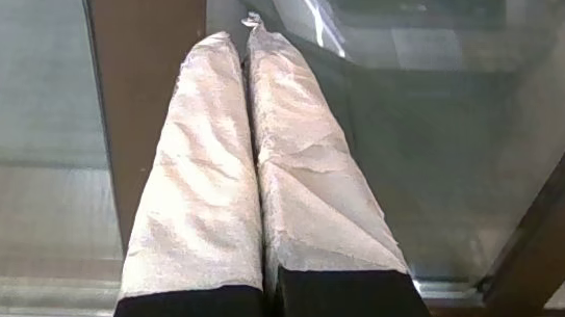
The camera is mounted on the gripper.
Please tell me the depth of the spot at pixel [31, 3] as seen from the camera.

53 cm

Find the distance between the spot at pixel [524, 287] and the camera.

101 cm

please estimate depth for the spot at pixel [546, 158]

79 cm

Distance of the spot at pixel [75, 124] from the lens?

67 cm

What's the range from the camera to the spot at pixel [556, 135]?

76 cm

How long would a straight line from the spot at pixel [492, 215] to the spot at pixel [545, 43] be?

30 cm

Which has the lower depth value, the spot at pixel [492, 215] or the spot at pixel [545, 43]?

The spot at pixel [545, 43]

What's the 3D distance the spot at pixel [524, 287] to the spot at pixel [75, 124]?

67 cm

